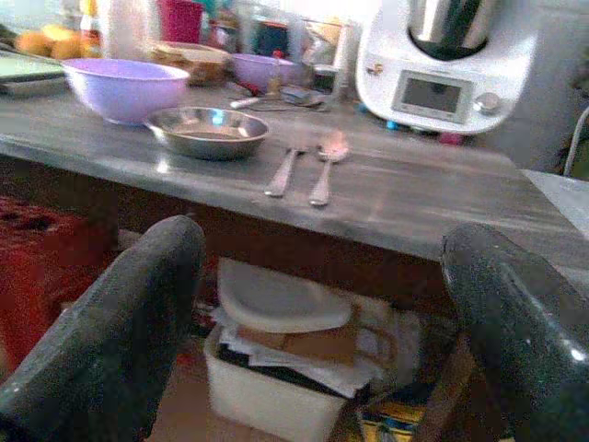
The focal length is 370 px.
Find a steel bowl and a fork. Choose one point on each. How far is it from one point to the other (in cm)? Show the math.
Steel bowl: at (207, 130), depth ≈ 47.5 cm
Fork: at (282, 171), depth ≈ 41.4 cm
Difference across the image ≈ 11.5 cm
Depth difference = 47.5 - 41.4 = 6.1 cm
Distance = √(difference across the image² + depth difference²) = √(11.5² + 6.1²) = 13.0 cm
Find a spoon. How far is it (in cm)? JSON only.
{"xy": [321, 187], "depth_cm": 38.8}
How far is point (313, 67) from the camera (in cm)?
83.9
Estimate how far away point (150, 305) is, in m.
0.067
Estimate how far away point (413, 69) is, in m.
0.676
